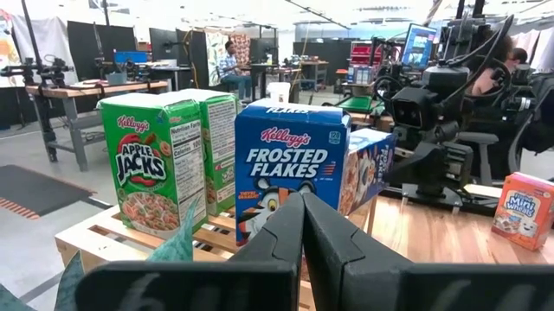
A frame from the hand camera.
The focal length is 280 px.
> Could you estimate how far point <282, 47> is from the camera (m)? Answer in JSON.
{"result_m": 5.35}
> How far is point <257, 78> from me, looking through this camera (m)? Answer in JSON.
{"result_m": 5.47}
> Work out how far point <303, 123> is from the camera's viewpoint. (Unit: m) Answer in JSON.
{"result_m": 0.18}
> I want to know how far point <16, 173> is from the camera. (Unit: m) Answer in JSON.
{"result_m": 2.91}
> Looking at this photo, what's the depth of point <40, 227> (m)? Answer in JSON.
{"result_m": 2.02}
